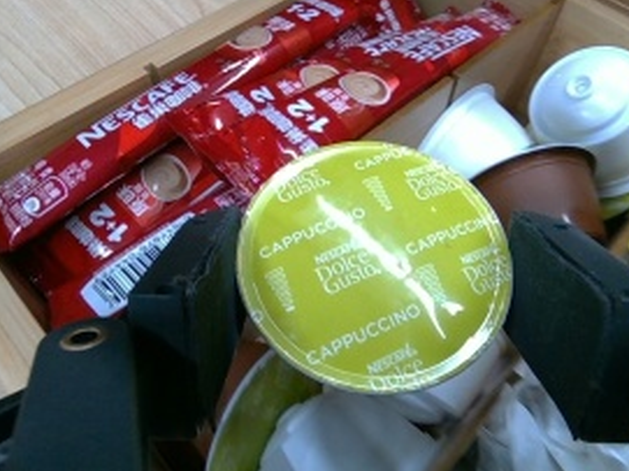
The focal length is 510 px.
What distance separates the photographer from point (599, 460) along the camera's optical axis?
10.2cm

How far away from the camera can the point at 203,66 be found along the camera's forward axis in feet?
0.529

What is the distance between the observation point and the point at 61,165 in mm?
144

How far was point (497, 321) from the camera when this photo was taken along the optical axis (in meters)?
0.080

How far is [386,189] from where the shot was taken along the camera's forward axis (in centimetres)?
9.0

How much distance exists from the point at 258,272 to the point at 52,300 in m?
0.072

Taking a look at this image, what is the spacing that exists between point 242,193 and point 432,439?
78 mm

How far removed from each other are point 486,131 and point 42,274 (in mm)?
150

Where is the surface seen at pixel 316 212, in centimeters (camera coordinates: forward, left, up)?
(8.7, -0.1, 0.4)

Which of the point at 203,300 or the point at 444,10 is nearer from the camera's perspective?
the point at 203,300

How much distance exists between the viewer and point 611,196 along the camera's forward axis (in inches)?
6.80

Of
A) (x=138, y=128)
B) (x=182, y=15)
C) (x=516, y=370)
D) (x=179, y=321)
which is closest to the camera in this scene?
(x=179, y=321)

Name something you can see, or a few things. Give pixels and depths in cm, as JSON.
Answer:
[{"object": "white capsule", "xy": [595, 100], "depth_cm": 15.7}, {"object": "brown capsule", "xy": [539, 179], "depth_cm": 14.9}]

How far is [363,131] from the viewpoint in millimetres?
148

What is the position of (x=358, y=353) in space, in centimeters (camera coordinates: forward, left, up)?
(7.6, -0.7, -1.8)

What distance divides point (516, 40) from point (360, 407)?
13.9 cm

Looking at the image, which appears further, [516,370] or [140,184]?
[140,184]

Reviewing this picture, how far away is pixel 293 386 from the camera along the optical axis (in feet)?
0.441
